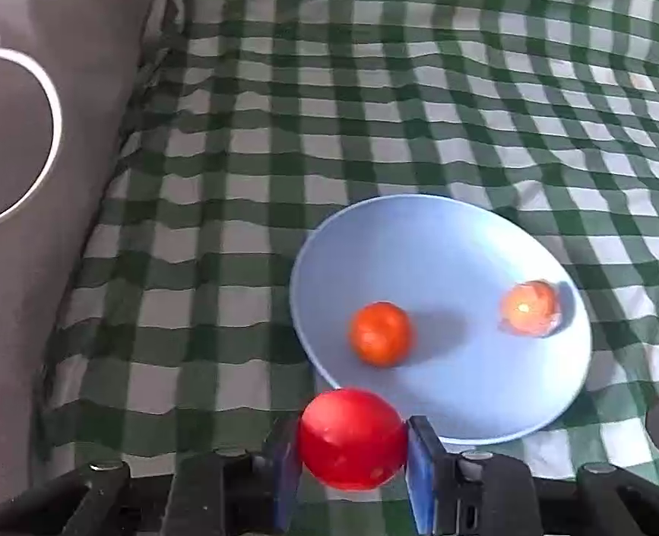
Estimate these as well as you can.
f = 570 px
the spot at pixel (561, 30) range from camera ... 60.5 centimetres.
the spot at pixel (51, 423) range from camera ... 26.6 centimetres.
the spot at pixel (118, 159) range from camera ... 42.3 centimetres.
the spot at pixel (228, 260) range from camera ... 36.7 centimetres.
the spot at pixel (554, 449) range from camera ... 30.0 centimetres.
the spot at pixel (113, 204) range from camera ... 38.6 centimetres.
